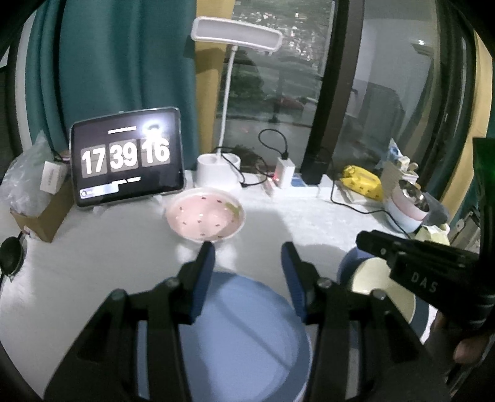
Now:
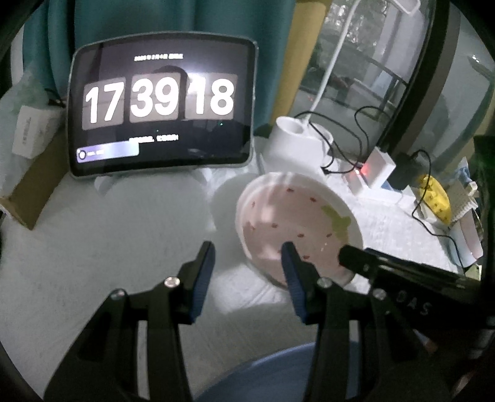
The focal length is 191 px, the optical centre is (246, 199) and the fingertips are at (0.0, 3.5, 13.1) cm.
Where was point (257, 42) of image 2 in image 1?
[178, 108]
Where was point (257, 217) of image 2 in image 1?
[185, 216]
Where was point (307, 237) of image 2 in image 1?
[221, 225]
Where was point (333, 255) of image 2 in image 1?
[232, 230]
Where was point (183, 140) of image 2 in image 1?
[143, 180]
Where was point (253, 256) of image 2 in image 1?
[187, 239]
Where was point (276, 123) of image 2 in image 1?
[197, 160]
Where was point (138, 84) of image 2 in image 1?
[113, 148]
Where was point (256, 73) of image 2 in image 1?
[181, 129]
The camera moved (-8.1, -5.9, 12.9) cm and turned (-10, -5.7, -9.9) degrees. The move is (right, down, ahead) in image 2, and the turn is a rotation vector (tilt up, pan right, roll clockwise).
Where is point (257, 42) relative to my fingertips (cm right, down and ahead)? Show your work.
Same point in image 1: (178, 108)
Lens distortion: too large to triangulate
Depth ≈ 18.2 cm
Right of the camera ≈ 1.5 cm
Down from the camera ≈ -20.2 cm
Offset = (right, down, depth) − fingertips = (1.5, -20.2, 18.2) − (0.0, 3.5, 13.1) = (1.5, -23.7, 5.1) cm
If I closed now, would that point be between the fingertips? no
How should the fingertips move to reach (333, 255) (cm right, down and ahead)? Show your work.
Same point in image 1: (232, 230)
Lens distortion: too large to triangulate
Depth ≈ 16.4 cm
Right of the camera ≈ 8.5 cm
Down from the camera ≈ 5.4 cm
Offset = (right, down, depth) − fingertips = (8.5, 5.4, 16.4) − (0.0, 3.5, 13.1) = (8.5, 1.9, 3.3) cm
If I closed now, would that point be between the fingertips? no
